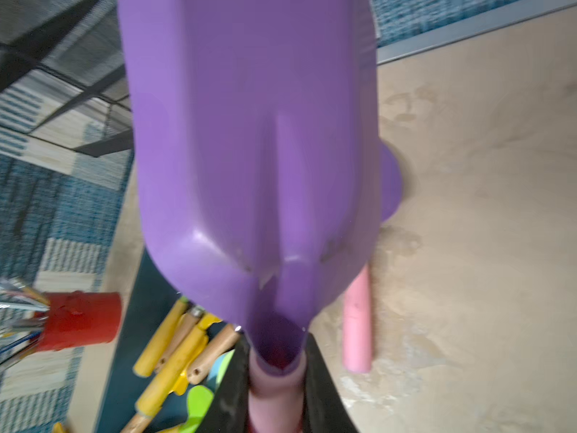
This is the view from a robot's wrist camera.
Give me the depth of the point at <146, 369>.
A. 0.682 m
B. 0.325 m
B
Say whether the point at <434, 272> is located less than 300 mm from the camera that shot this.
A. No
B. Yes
B
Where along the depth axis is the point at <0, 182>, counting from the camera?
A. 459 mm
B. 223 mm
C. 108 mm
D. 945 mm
A
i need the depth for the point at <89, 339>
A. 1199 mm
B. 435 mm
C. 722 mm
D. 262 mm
B
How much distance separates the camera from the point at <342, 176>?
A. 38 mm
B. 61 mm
B
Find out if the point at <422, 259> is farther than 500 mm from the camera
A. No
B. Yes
A
